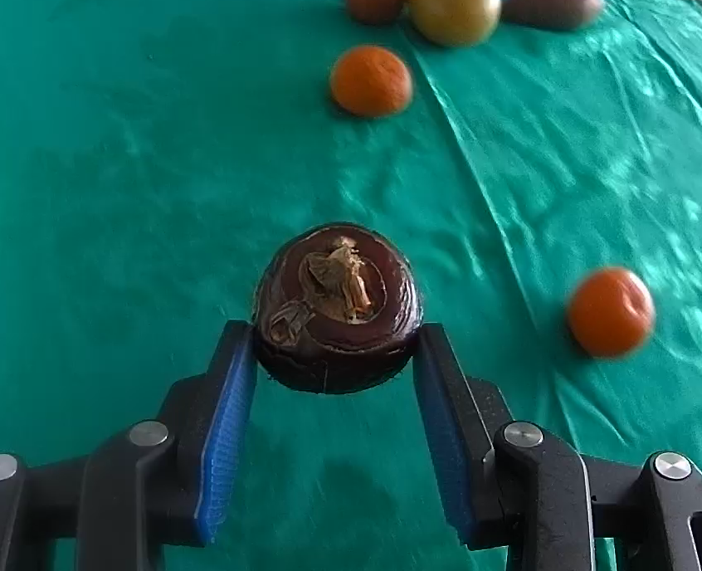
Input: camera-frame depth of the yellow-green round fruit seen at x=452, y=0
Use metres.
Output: I'd estimate 0.221 m.
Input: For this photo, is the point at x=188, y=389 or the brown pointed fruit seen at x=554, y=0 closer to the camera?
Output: The closer one is the point at x=188, y=389.
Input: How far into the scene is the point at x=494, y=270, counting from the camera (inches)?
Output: 7.2 in from the camera.
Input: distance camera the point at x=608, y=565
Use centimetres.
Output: I'd estimate 13.2 cm.
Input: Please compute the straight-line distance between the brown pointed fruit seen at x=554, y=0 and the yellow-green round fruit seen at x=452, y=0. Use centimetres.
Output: The distance is about 10.0 cm.
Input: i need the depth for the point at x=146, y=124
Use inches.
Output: Estimated at 7.2 in.
